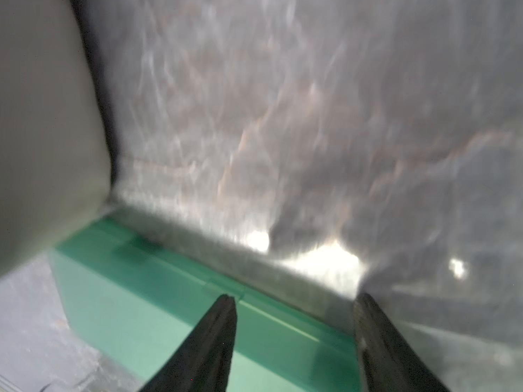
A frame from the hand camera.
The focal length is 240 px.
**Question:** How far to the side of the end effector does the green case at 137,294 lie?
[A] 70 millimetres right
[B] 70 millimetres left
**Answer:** B

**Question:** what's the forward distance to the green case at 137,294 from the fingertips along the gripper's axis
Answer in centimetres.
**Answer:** 1.0 centimetres.

